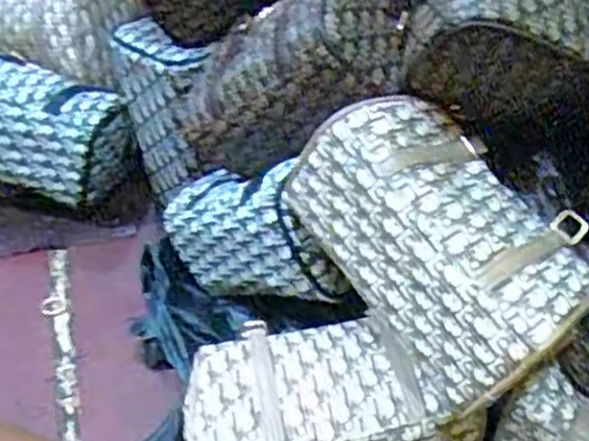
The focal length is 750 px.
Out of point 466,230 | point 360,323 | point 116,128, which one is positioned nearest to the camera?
point 466,230

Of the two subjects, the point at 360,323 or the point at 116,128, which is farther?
the point at 116,128

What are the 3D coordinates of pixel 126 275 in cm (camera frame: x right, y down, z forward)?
(-17.8, 6.0, 86.4)

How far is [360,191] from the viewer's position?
0.544m

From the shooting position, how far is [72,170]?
3.025ft

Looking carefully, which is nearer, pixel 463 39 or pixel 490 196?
pixel 463 39

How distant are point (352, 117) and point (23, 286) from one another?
0.498 m

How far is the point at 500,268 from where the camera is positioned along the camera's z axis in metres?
0.498

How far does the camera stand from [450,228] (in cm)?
50.9

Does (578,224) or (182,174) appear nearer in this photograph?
(578,224)

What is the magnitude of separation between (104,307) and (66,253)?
99 millimetres

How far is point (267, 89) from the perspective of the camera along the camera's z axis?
2.199ft

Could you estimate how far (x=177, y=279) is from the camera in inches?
31.91

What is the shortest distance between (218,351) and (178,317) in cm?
18.5

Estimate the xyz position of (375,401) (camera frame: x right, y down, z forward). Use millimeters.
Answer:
(63, 141, 578)

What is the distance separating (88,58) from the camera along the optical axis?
3.237ft

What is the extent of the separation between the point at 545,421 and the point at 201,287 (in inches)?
15.20

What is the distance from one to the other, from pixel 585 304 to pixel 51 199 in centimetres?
65.7

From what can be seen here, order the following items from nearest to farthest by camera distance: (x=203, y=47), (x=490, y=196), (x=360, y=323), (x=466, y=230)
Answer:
(x=466, y=230) → (x=490, y=196) → (x=360, y=323) → (x=203, y=47)

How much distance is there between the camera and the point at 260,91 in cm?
67.8

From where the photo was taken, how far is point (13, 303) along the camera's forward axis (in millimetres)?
865

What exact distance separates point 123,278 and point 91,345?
8.2cm

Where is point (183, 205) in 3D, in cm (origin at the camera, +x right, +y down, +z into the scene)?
(-10.9, -1.5, 79.0)
